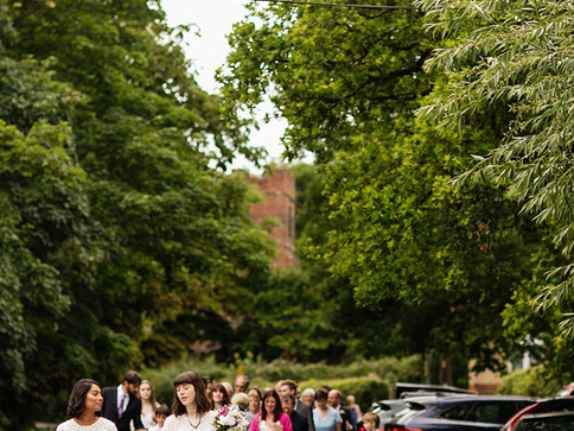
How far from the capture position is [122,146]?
36038 mm

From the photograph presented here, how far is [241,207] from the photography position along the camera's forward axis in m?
41.8

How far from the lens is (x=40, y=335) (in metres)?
36.5

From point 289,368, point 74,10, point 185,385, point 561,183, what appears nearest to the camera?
point 185,385

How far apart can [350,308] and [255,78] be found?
1084 inches

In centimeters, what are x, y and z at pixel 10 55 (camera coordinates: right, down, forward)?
(-688, -397, 3556)

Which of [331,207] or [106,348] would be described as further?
[106,348]

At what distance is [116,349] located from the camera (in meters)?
41.4

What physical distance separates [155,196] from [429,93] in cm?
1391

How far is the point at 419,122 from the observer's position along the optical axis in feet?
67.2

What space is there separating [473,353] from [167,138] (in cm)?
1503

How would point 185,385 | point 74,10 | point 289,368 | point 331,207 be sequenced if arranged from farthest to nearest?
point 289,368 > point 74,10 > point 331,207 > point 185,385

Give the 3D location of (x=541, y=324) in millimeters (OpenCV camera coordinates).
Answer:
(4472, 1917, 24531)

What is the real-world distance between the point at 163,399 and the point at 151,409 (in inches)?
1542

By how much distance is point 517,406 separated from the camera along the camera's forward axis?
951 inches

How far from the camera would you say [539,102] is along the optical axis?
497 inches

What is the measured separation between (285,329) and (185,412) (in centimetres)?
5974

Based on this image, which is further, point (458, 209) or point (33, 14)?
point (33, 14)

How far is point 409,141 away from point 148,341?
101ft

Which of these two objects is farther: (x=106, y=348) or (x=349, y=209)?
(x=106, y=348)

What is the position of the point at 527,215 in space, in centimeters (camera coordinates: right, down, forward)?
(353, 0, 2059)

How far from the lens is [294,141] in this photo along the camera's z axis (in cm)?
2433

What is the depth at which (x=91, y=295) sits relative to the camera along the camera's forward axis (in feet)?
125
